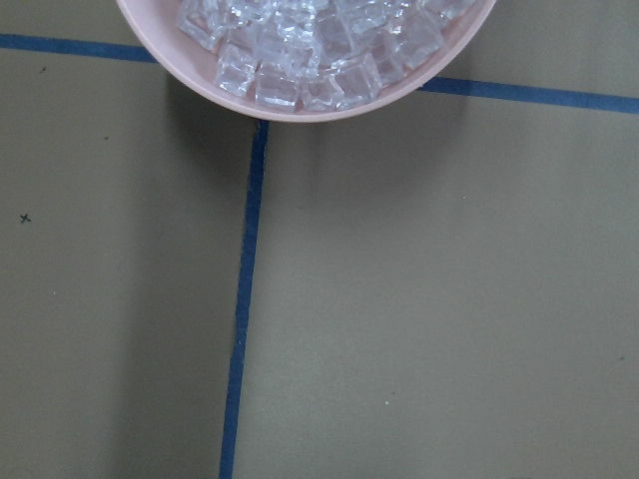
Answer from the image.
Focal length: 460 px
camera-to-surface at 513,59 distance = 0.31 m
depth at the surface at 416,202 = 0.32 m
lens-to-surface at 505,268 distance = 0.33 m
